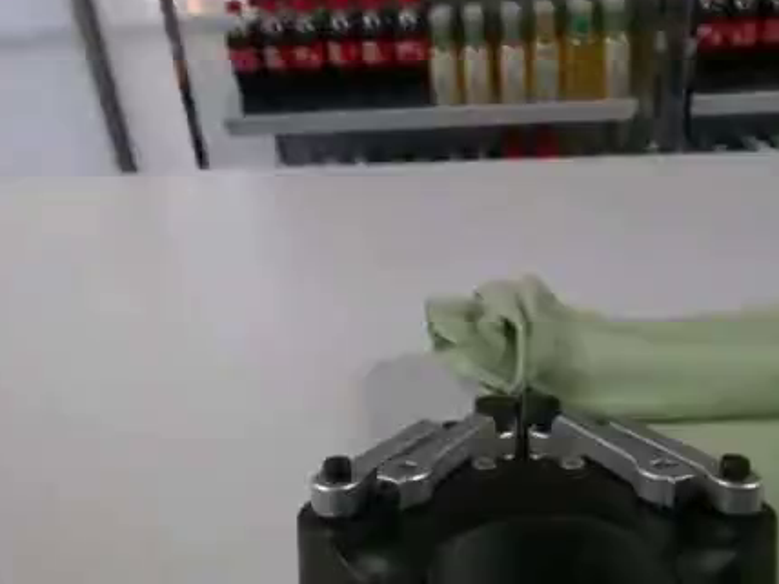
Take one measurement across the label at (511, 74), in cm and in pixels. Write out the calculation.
Physical size: about 11.1 cm
Endpoints: (511, 47), (513, 102)
Size in pixels = sqrt((513 - 511)^2 + (102 - 47)^2) = 55 px
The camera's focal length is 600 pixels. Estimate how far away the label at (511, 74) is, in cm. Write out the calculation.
Depth = focal length * physical size / size in pixels = 600 * 11.1 / 55 = 121.1 cm
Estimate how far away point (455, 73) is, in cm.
127.3
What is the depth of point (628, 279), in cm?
35.9
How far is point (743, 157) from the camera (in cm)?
57.6
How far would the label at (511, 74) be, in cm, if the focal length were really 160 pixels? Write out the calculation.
Depth = focal length * physical size / size in pixels = 160 * 11.1 / 55 = 32.3 cm
